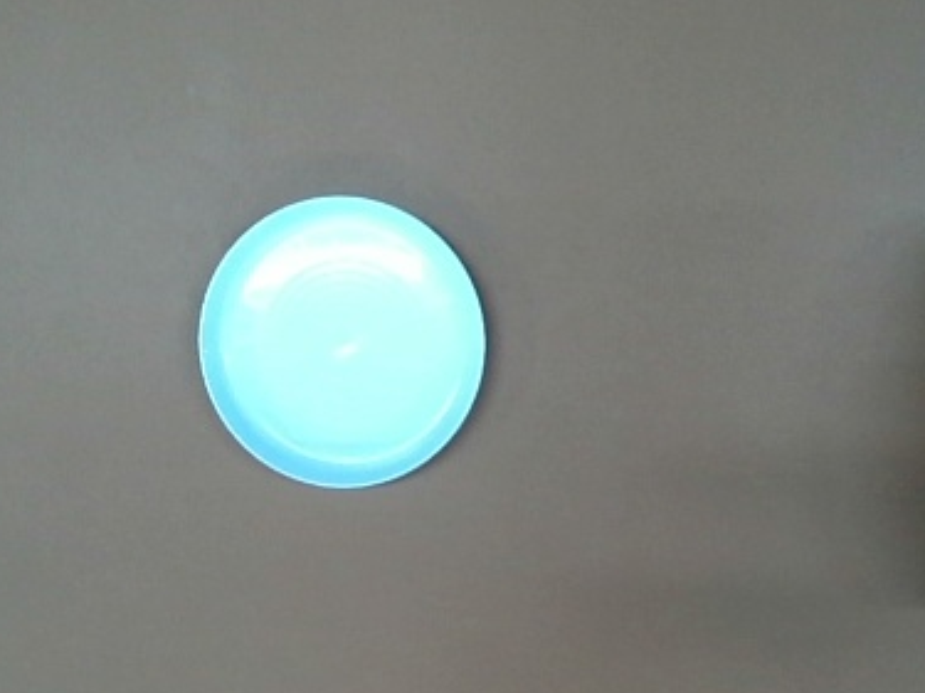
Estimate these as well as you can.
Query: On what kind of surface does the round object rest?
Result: A plain, grey-brown surface.
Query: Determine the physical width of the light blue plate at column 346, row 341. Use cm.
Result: 18.5 cm
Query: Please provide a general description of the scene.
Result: A single round, light blue plate lies on a plain grey-brown surface. The plate has a raised rim and a glossy finish, and no other distinct objects are visible. A dark shadowy area appears along the right edge of the view.
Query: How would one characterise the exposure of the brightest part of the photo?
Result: It is overexposed, with glare.
